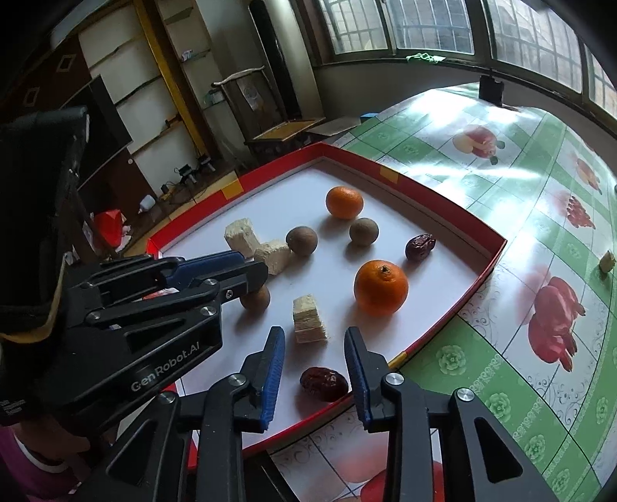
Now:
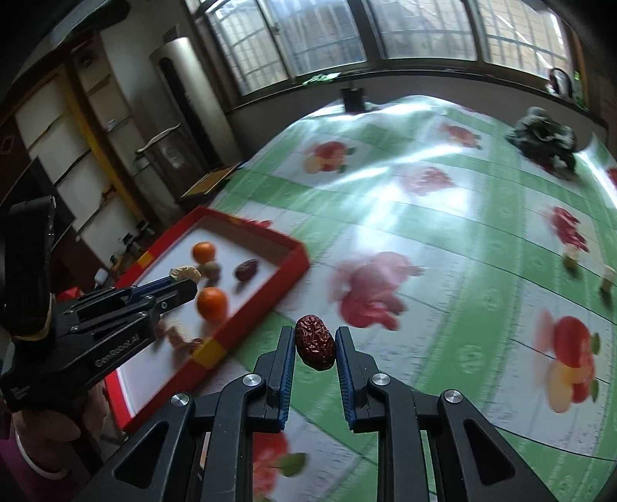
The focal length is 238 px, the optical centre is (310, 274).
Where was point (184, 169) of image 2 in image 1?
[261, 112]
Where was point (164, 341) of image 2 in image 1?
[266, 323]
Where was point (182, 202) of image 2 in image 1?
[251, 145]
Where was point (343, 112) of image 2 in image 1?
[481, 99]
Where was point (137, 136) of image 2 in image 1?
[214, 70]
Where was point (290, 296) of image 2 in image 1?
[478, 302]
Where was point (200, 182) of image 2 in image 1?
[276, 128]
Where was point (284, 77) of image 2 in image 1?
[384, 46]
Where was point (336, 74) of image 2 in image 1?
[442, 58]
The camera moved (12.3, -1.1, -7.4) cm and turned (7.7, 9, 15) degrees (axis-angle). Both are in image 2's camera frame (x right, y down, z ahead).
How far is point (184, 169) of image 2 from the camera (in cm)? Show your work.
Same point in image 1: (261, 112)
Lens distortion: too large to triangulate
Depth by eye ≈ 152.9 cm
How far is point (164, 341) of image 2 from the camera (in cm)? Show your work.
Same point in image 1: (266, 323)
Lens distortion: too large to triangulate
Depth by eye ≈ 22.6 cm
